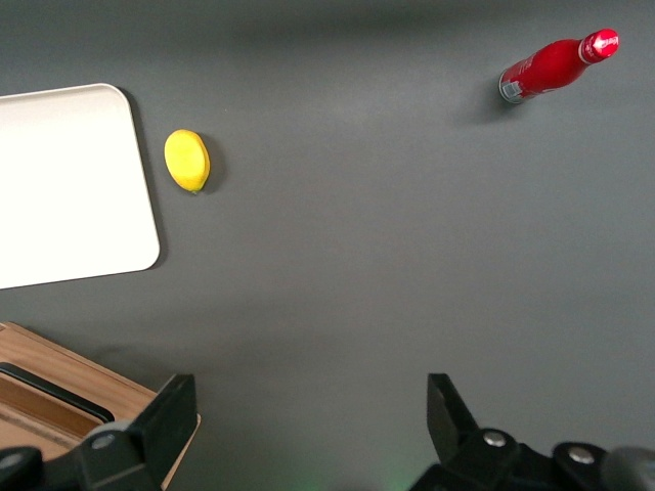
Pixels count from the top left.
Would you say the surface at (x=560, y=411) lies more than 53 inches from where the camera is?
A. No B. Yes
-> A.
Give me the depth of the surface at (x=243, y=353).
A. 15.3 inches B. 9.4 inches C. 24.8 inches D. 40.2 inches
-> C.
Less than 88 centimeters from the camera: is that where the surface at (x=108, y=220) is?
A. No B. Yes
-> B.
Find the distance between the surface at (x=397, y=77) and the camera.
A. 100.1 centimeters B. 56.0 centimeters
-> B.
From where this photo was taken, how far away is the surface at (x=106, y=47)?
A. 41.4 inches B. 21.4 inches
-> B.
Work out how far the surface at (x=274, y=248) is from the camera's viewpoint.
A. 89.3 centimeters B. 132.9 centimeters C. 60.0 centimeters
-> C.
